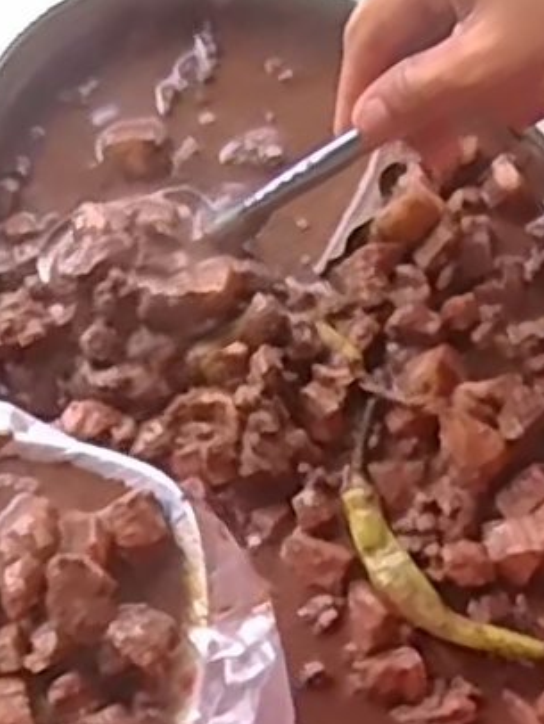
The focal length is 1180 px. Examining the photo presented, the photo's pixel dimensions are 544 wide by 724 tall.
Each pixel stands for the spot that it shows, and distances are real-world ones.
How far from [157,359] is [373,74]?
12.2 cm

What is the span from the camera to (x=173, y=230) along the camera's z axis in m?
0.435

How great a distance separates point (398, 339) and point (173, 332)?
0.268 ft

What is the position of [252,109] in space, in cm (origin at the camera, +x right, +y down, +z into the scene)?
(-0.8, -9.9, 47.2)

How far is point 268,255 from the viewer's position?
45.8cm

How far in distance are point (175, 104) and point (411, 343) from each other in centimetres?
13.7

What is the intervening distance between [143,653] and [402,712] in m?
0.120

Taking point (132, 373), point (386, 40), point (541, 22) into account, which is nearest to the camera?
point (541, 22)

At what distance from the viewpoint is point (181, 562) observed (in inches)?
13.19

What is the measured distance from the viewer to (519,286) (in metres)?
0.438

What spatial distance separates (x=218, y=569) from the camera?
33.5cm

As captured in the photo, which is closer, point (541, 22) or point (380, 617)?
point (541, 22)

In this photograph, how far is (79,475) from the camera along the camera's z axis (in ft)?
1.116

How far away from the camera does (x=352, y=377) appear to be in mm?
422

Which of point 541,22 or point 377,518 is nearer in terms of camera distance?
point 541,22

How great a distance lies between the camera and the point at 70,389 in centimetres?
42.5

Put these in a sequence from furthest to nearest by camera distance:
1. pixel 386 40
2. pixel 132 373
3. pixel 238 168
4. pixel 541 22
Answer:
pixel 238 168 → pixel 132 373 → pixel 386 40 → pixel 541 22

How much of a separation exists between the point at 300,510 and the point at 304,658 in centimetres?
5.1

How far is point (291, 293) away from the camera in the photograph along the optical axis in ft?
1.471

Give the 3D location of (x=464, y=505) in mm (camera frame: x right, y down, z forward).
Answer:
(67, 50, 411)

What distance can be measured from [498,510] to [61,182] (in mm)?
210

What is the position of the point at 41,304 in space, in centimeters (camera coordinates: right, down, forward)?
(-8.3, -2.1, 42.3)
